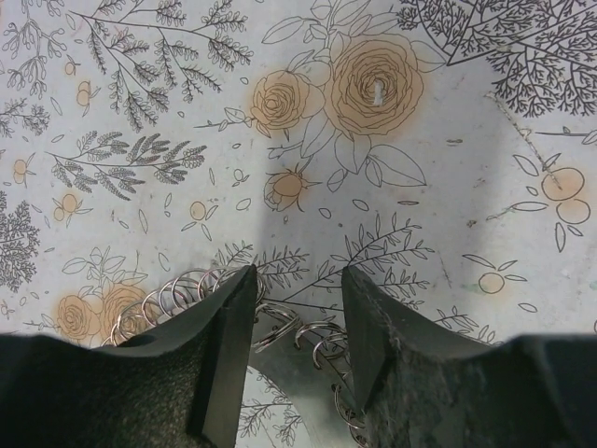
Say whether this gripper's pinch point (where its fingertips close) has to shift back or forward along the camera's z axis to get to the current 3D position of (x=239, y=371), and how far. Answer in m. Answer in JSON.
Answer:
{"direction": "back", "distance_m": 0.053}

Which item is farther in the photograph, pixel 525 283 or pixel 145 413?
pixel 525 283

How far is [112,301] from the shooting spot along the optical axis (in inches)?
7.90

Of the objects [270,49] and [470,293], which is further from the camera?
[270,49]

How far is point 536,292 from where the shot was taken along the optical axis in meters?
0.130

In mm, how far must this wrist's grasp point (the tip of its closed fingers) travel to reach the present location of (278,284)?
20

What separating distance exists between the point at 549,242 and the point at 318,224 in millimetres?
86

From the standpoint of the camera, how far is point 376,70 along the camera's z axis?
147 mm

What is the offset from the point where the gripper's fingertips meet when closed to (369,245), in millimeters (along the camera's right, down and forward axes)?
(29, -11, 1)

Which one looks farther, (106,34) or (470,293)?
(106,34)

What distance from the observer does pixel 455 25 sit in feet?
0.446

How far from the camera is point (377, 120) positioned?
147 millimetres

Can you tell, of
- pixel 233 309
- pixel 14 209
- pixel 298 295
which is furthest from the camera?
pixel 14 209

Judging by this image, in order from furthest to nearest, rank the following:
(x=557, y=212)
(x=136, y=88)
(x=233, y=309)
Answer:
(x=136, y=88), (x=557, y=212), (x=233, y=309)

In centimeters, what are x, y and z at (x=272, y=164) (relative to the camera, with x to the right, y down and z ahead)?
(-1.3, -2.8, 16.4)

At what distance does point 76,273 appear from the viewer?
0.210 m

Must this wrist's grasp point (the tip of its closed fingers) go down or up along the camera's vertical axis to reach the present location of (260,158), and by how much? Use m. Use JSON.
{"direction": "up", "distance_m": 0.050}

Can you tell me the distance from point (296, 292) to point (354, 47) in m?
0.107

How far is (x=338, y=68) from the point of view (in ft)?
0.498

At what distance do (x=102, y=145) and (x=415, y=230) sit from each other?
17.0cm

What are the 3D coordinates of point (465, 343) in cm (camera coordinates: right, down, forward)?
(3.4, 2.4, 7.5)

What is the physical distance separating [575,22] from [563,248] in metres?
0.077

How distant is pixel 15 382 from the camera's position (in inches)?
1.25

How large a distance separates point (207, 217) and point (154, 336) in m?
0.103

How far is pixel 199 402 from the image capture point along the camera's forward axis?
61mm

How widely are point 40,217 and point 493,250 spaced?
0.802 feet

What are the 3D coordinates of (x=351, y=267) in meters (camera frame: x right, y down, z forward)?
(0.019, 0.015, 0.144)
